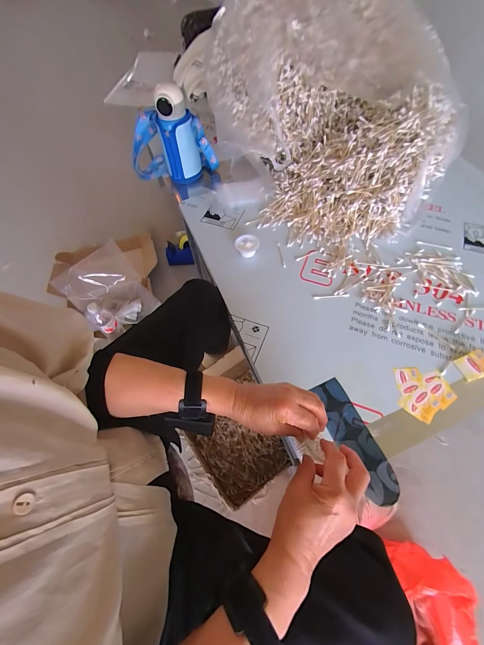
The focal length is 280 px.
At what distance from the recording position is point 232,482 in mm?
781

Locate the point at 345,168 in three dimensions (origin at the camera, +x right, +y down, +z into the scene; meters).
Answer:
(0.230, -0.342, 0.610)

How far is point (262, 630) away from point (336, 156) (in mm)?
783

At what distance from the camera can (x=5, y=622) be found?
5.66 inches

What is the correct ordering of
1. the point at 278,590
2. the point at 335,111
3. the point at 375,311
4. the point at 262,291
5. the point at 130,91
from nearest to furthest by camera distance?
the point at 278,590 → the point at 375,311 → the point at 262,291 → the point at 335,111 → the point at 130,91

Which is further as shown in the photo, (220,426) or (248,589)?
(220,426)

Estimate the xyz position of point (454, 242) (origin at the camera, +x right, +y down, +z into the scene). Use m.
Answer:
(0.483, -0.183, 0.625)

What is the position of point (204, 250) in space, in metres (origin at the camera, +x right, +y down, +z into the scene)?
(-0.089, -0.170, 0.654)

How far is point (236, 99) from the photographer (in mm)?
700

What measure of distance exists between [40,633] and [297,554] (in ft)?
0.687

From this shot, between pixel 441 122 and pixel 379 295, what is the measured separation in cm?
35.1

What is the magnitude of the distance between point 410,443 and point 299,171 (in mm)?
636

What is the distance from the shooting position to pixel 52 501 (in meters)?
0.185

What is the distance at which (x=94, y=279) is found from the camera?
1.043m

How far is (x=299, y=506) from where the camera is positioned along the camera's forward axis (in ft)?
0.963

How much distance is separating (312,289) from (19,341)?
1.638 feet

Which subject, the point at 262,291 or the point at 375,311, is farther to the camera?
the point at 262,291

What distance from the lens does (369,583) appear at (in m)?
0.357

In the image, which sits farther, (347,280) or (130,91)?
(130,91)

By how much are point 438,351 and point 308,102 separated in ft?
2.111

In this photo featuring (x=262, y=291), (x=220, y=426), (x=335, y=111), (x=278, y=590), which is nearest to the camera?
(x=278, y=590)

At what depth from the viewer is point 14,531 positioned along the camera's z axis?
0.165 metres

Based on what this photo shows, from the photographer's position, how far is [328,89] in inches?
25.62
